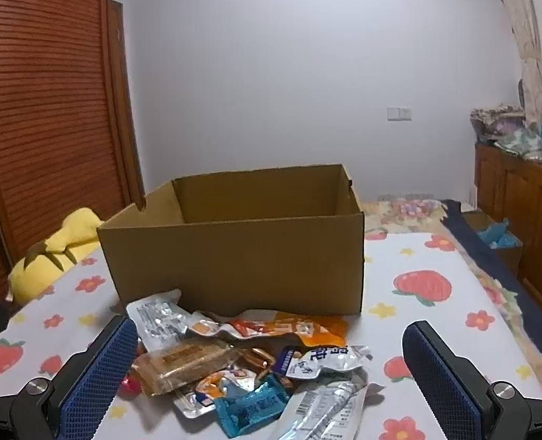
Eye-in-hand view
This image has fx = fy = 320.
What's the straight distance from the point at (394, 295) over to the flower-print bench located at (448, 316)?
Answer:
Roughly 7.4 centimeters in a straight line.
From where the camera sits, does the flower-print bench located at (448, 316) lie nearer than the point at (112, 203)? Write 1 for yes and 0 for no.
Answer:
1
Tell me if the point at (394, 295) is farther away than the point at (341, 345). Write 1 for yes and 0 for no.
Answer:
1
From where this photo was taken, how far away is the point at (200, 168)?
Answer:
Estimated at 233.8 centimeters.
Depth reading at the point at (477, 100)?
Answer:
The depth is 180.4 centimeters.
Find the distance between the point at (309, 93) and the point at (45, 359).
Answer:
The distance is about 207.8 centimeters.
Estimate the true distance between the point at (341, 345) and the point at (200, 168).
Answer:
approx 220.4 centimeters
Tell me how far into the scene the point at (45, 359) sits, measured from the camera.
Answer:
Estimated at 29.1 centimeters.
